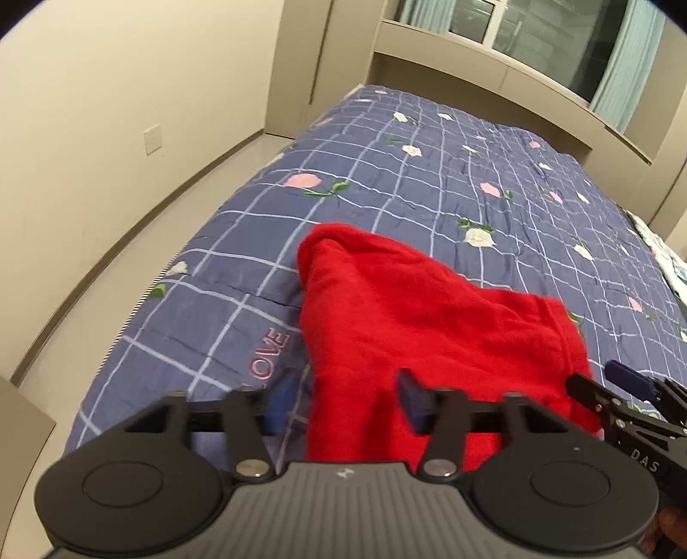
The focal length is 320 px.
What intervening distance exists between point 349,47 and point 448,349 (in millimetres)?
1690

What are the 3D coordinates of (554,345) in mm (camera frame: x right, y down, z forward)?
(165, 36, 213)

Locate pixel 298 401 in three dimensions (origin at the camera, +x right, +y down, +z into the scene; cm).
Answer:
(-3.0, 6.4, 19.1)

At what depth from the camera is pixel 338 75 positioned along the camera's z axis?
4.544 ft

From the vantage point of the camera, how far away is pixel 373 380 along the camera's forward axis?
150 mm

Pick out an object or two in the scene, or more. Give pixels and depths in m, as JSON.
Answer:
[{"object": "blue checked bedspread", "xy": [429, 181], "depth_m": 0.470}, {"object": "red pants", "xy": [411, 318], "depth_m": 0.221}, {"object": "beige wall", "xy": [107, 128], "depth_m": 0.647}]

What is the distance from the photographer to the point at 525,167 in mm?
732

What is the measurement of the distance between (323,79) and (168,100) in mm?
899

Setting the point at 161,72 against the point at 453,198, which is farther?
the point at 161,72

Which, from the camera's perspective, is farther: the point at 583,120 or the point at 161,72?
the point at 583,120

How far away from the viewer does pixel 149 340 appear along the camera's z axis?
20.0cm

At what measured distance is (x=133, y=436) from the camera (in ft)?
0.202

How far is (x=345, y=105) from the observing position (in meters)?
0.750

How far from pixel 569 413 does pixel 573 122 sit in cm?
180.0

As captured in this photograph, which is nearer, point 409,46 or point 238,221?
point 238,221

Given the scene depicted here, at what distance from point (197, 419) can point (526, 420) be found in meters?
0.103

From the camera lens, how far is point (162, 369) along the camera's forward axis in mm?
185

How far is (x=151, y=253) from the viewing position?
957mm
